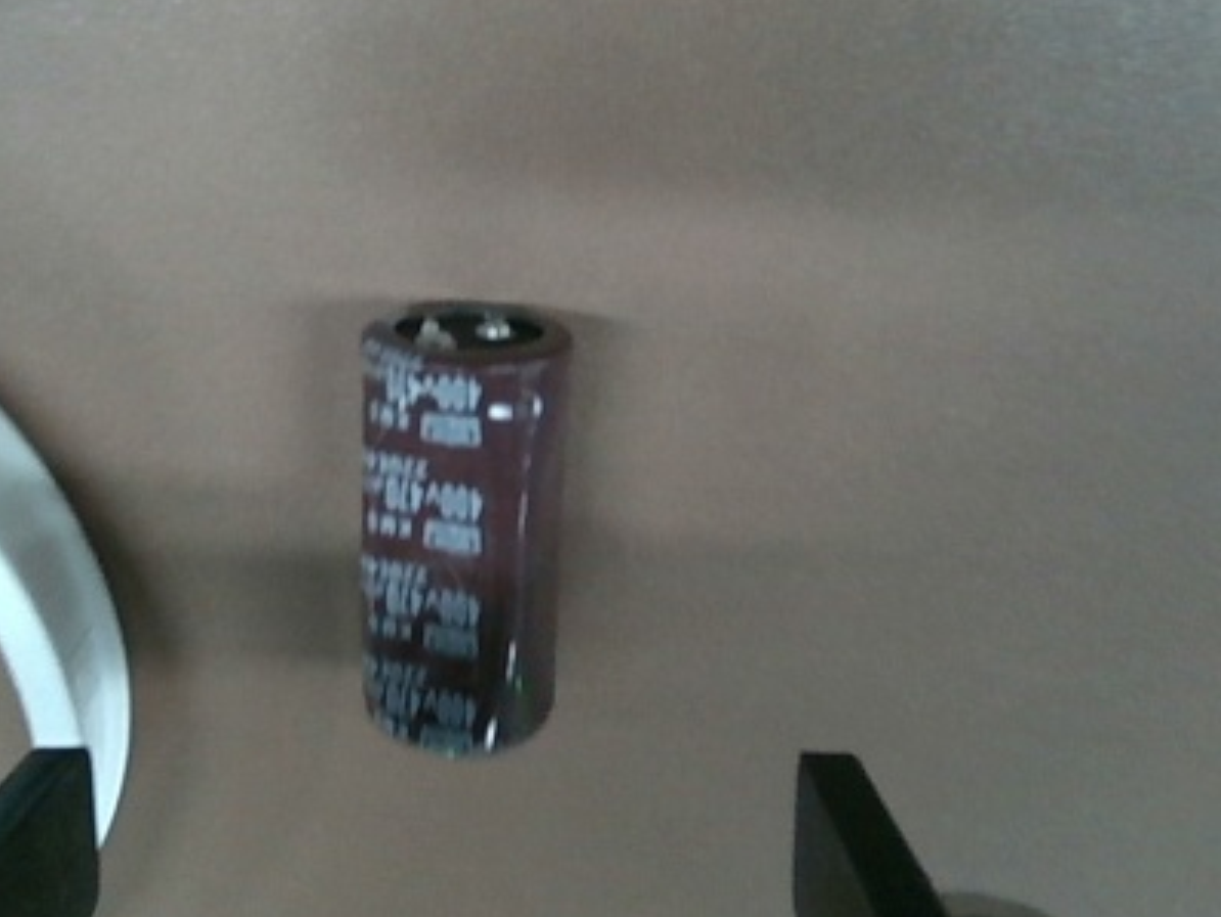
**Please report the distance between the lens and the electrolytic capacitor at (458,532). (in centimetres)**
The depth is 16 cm.

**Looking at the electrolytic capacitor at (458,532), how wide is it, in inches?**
That'd be about 1 in.

